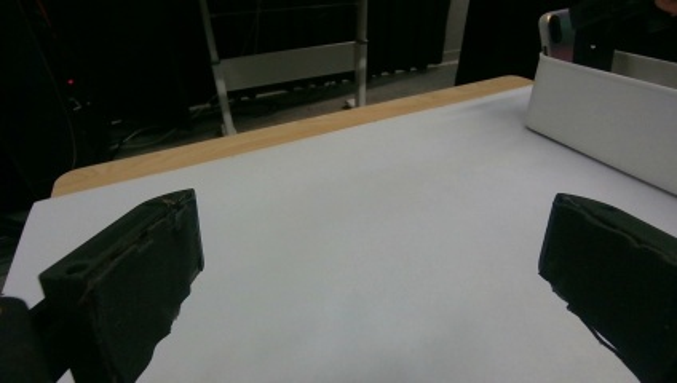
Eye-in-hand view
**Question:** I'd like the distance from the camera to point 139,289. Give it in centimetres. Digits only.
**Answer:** 6.6

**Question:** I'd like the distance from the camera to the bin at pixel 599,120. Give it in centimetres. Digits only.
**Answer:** 37.3

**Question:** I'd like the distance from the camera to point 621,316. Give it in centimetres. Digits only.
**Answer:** 7.0

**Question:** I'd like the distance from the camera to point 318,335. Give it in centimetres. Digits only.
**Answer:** 22.5

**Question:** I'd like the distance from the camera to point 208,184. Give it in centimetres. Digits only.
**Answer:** 36.5

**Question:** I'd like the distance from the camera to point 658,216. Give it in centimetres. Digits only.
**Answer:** 31.6

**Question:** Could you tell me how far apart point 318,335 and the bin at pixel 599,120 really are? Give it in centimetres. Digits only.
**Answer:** 37.3

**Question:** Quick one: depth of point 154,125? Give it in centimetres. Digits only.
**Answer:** 185.9

